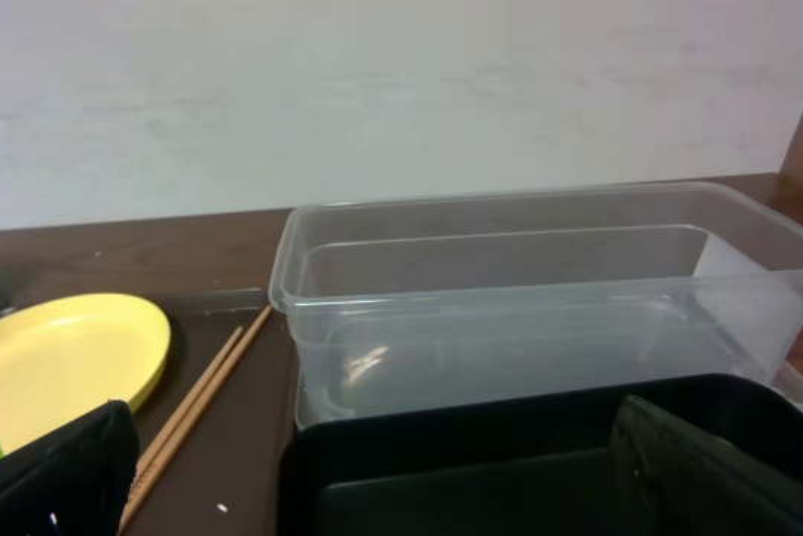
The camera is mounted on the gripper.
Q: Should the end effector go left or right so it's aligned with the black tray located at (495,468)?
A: Right
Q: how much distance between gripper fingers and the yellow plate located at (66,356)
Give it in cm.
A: 37.9 cm
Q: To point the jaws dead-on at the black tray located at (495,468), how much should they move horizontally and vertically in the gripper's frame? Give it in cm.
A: Right by 7.2 cm, then down by 14.1 cm
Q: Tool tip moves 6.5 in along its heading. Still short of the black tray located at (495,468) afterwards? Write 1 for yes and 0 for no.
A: 0
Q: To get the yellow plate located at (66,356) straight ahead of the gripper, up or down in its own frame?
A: Down
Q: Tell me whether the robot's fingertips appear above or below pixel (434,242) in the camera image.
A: Below
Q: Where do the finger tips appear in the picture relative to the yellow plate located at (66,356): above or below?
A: Below
